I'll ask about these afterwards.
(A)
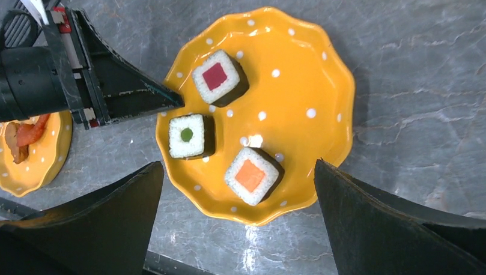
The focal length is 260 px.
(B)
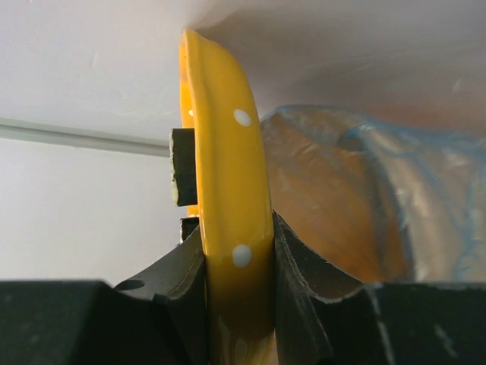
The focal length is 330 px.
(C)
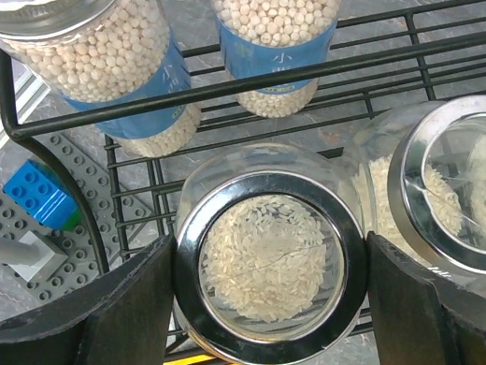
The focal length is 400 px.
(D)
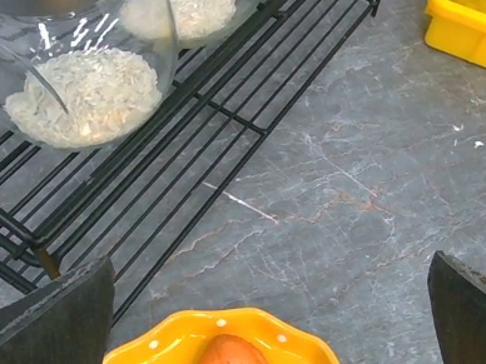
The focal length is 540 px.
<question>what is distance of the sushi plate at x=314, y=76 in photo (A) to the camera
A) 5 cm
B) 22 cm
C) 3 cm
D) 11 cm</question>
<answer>B) 22 cm</answer>
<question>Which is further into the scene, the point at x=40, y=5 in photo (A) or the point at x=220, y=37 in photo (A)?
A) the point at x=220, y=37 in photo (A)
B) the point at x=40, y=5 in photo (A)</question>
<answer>A) the point at x=220, y=37 in photo (A)</answer>
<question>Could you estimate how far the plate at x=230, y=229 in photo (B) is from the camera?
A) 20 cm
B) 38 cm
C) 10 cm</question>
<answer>C) 10 cm</answer>
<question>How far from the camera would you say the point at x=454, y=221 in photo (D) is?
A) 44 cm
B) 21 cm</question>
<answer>A) 44 cm</answer>
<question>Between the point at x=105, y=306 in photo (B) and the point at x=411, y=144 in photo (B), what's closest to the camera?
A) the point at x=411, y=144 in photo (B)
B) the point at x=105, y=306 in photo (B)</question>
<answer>B) the point at x=105, y=306 in photo (B)</answer>
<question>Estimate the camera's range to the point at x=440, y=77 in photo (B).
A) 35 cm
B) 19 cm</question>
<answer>B) 19 cm</answer>
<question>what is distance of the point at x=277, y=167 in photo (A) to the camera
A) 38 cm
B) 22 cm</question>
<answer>B) 22 cm</answer>
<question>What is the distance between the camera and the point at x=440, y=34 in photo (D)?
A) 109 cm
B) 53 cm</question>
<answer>B) 53 cm</answer>
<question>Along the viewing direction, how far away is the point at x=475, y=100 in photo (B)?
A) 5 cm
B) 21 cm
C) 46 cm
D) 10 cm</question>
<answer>B) 21 cm</answer>
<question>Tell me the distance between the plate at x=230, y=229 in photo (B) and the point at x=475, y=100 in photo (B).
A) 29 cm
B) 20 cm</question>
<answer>B) 20 cm</answer>
